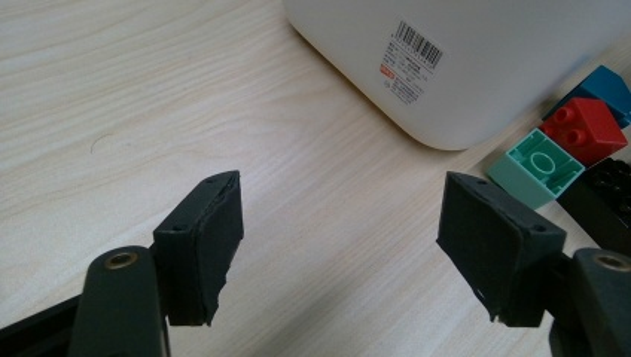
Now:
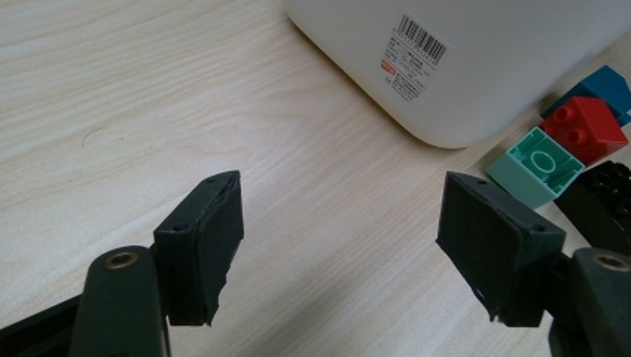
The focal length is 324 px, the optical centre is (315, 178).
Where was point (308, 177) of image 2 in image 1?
[310, 180]
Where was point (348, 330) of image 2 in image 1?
[350, 330]
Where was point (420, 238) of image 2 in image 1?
[420, 239]
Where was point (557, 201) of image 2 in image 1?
[557, 202]
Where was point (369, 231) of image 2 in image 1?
[370, 232]
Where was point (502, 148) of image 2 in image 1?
[501, 149]
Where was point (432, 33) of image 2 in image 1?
[429, 38]
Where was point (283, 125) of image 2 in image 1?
[285, 129]
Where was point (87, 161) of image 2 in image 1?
[95, 166]
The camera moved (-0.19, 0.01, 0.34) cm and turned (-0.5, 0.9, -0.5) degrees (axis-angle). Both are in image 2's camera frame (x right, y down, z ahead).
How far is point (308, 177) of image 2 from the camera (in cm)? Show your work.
In image 1: (310, 180)
Lens distortion: small
With the camera's turn undone = (310, 180) rotated by (0.5, -0.9, 0.5) degrees = (305, 177)
Disparity in x = 305 - 308 = -3 px, too small to triangulate
Estimated depth ≈ 16.6 cm
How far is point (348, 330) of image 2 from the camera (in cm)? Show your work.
In image 1: (350, 330)
Lens distortion: small
With the camera's turn undone = (350, 330) rotated by (0.5, -0.9, 0.5) degrees = (343, 327)
Disparity in x = 343 - 348 = -5 px, too small to triangulate
Estimated depth ≈ 13.4 cm
